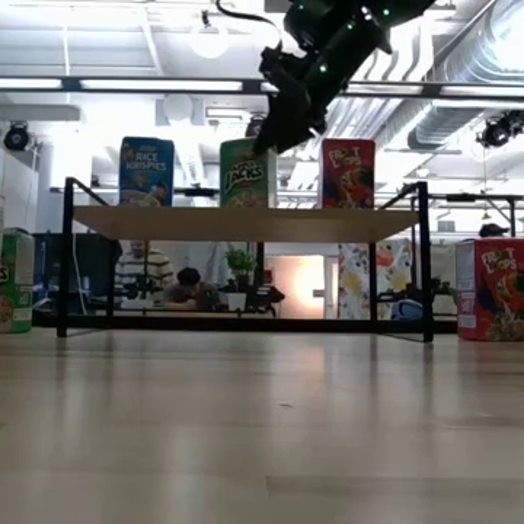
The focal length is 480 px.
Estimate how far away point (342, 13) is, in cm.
62.2
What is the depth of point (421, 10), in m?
0.59
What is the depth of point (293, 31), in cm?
66.9
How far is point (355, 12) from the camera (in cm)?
62.3
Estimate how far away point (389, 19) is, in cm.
60.2
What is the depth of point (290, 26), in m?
0.67
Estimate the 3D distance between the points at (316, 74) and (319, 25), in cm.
7.2
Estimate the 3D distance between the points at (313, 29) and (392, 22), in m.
0.10
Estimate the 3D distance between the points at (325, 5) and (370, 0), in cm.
6.7
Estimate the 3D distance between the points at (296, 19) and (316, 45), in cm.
4.4
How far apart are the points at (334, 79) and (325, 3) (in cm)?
11.0
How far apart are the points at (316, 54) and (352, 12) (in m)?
0.07
